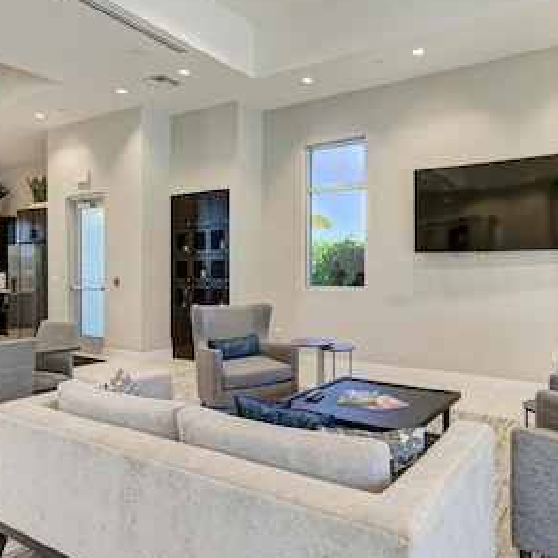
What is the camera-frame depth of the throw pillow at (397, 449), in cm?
177.5
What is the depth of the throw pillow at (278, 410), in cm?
192.3
